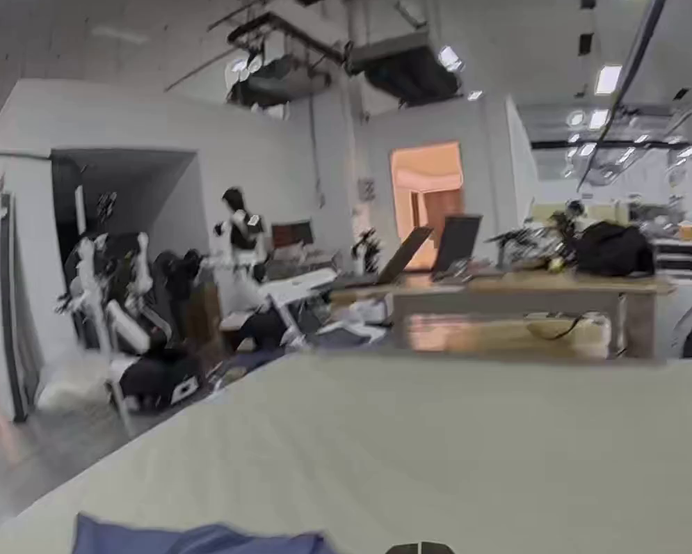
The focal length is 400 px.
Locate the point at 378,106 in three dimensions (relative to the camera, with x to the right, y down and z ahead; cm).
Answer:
(44.8, -286.1, 633.3)

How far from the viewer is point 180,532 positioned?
378mm

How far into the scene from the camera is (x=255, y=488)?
0.459 metres

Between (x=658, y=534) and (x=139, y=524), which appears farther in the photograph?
(x=139, y=524)

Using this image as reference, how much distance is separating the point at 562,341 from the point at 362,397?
3.396 ft

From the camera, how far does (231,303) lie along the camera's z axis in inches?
188.44

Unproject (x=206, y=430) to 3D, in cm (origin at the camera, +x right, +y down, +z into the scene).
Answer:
(-26.4, 26.5, 66.3)

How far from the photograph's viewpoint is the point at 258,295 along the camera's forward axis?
3642 millimetres

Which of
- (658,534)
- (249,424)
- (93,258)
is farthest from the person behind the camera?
(93,258)

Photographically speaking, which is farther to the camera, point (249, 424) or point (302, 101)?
point (302, 101)

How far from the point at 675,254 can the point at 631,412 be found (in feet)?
2.442

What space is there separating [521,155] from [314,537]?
709.8cm

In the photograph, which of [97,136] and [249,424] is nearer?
[249,424]

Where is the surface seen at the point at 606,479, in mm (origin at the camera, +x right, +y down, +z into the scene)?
(309, 229, 354)

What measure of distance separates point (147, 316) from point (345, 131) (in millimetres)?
4395

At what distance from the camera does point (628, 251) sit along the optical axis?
0.959m

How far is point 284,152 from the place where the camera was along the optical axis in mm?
6072

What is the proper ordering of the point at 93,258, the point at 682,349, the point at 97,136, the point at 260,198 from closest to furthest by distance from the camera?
1. the point at 682,349
2. the point at 93,258
3. the point at 97,136
4. the point at 260,198

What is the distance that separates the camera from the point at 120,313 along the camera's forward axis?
246.5 centimetres

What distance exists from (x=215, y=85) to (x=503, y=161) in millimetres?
4465

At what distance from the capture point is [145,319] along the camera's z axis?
8.406 feet

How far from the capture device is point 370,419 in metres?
0.626

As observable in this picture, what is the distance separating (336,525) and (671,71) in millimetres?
9914
